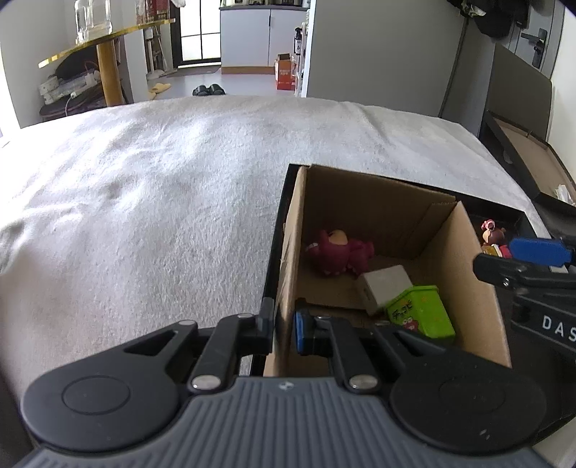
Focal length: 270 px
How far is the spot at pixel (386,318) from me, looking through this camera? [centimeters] 21.8 cm
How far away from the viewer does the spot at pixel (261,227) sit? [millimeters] 300 mm
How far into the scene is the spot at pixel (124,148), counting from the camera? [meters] 0.441 m
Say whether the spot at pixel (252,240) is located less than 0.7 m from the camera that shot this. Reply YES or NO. YES
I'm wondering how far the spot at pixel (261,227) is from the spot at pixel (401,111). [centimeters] 56.7 cm
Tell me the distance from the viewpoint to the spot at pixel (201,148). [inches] 17.2 in
